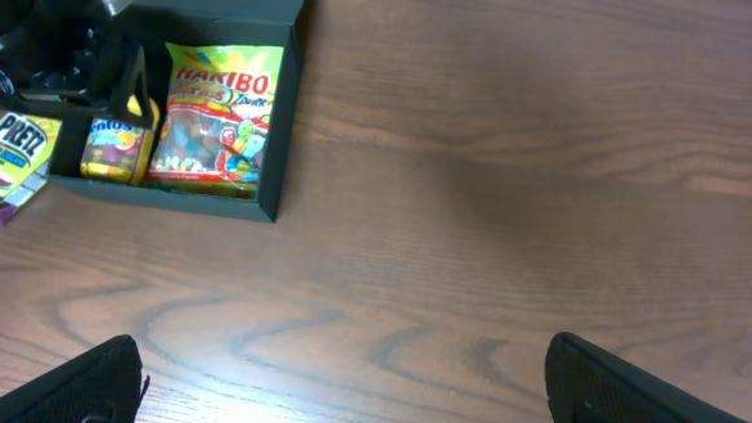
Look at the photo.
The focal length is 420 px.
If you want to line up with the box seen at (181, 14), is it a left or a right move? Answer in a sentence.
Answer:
With respect to the fingers, the box seen at (181, 14) is located on the left.
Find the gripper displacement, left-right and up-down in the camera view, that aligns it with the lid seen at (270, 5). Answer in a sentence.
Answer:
Centering the claw on the lid seen at (270, 5) means moving it 68 millimeters to the left and 88 millimeters up.
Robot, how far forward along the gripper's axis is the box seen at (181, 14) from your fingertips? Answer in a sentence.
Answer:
Counting only the direction the gripper points, the box seen at (181, 14) is ahead of the jaw tips by 374 millimeters.
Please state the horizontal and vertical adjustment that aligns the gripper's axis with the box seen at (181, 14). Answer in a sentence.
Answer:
To line the gripper up with the box seen at (181, 14) in its own frame, it should move 153 millimeters to the left and 80 millimeters up.
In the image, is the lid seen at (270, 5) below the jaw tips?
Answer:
No.
